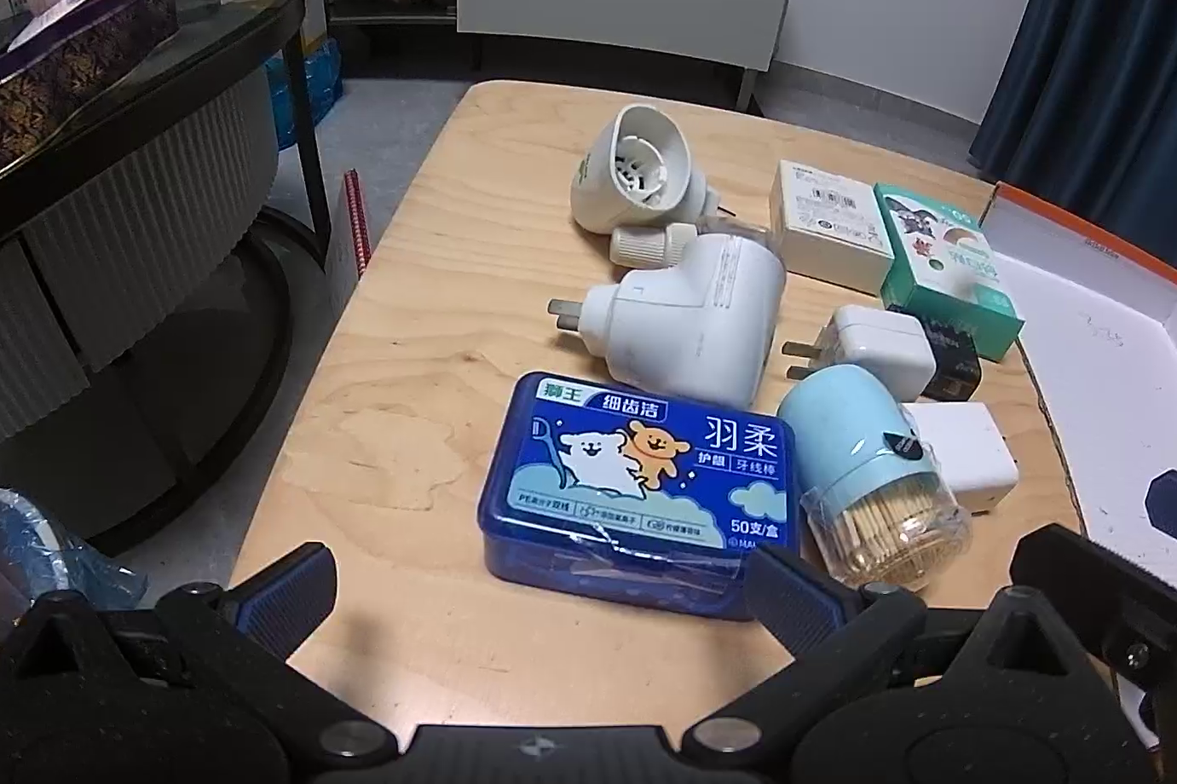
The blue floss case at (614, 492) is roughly 5.7 cm across.
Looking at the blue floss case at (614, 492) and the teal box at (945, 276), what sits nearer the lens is the blue floss case.
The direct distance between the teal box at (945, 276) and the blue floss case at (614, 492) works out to 19.6 cm.
